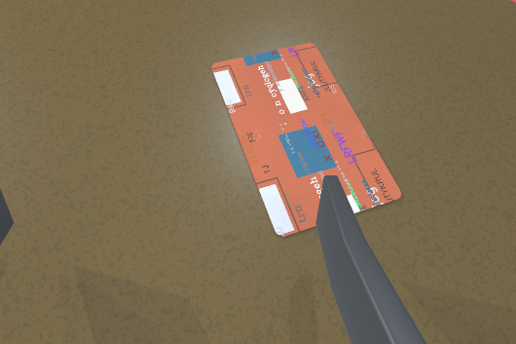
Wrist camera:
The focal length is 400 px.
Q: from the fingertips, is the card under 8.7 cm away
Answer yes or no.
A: yes
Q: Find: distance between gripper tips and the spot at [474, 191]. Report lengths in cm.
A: about 12.5 cm
